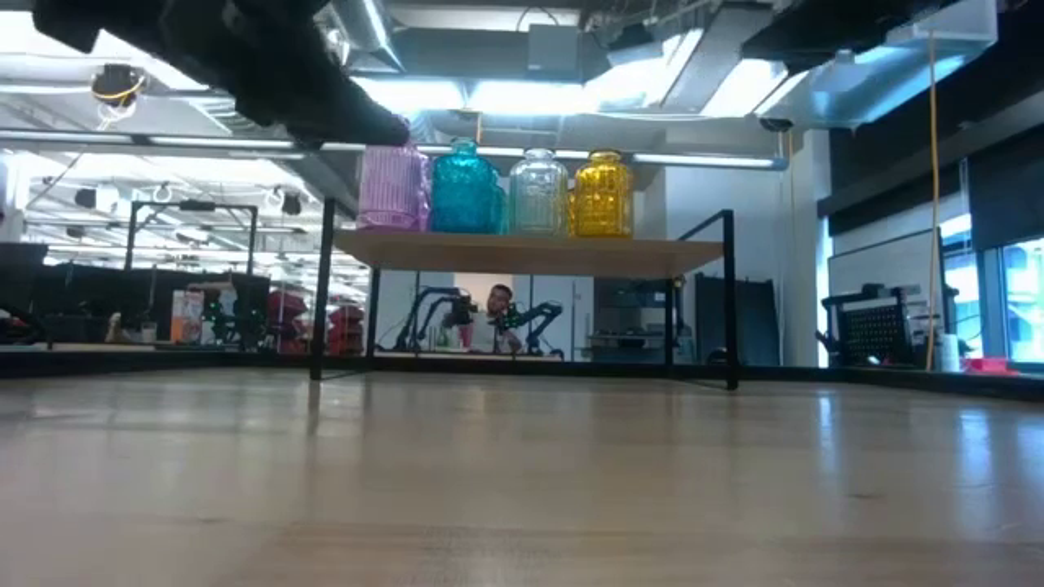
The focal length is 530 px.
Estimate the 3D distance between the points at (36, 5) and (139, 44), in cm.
5.5
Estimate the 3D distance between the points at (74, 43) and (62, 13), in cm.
2.0
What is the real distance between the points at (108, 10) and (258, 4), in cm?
8.6
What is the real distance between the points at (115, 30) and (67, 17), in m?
0.030
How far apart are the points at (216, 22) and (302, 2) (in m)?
0.116
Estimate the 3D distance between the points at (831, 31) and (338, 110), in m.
0.340
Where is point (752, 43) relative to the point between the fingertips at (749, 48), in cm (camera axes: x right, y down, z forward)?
0.0, -0.1, -0.6
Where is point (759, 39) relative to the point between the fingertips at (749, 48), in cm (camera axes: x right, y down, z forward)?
0.4, -0.2, -0.8
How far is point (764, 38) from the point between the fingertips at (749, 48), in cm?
1.2
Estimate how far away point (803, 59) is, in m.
0.412
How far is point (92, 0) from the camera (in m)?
0.298
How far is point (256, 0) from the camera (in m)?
0.296
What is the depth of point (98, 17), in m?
0.305
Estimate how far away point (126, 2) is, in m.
0.295
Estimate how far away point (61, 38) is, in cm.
31.4
